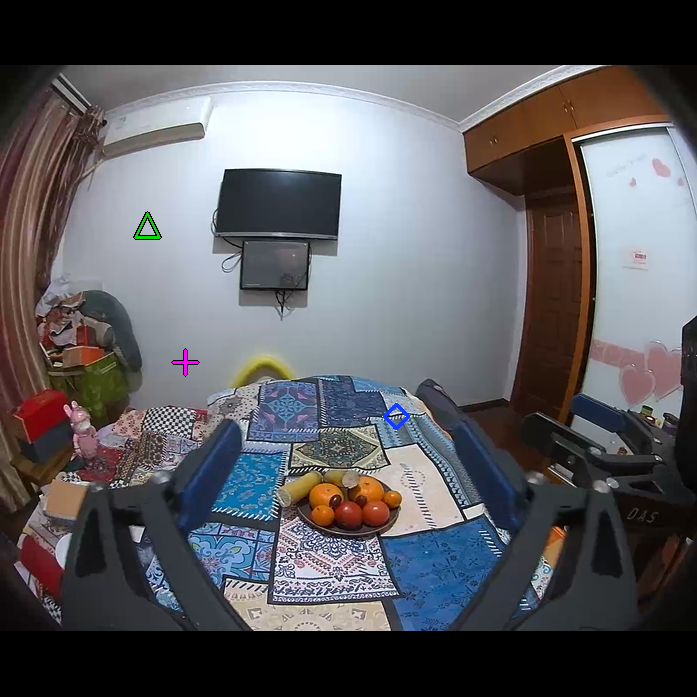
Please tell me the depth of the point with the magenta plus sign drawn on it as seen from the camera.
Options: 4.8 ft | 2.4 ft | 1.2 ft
4.8 ft
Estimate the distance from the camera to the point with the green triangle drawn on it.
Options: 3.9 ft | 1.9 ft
3.9 ft
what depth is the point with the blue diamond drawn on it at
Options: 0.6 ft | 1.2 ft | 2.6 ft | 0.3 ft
2.6 ft
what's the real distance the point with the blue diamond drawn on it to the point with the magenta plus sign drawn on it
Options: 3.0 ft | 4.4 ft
4.4 ft
